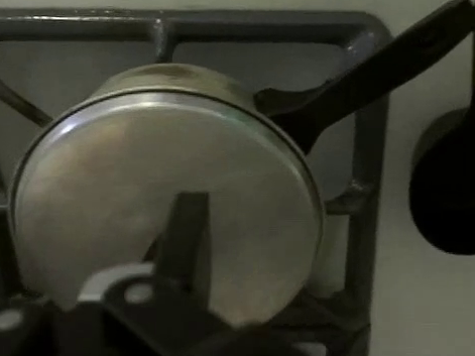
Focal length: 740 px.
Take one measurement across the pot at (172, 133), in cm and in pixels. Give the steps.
Physical size ~ 12.2 cm
Edges: (234, 79), (282, 307)
Apparent size = sqrt((282 - 234)**2 + (307 - 79)**2) = 233 px
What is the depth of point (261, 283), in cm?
38.3
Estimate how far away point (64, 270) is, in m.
0.381
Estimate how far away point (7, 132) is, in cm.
44.8
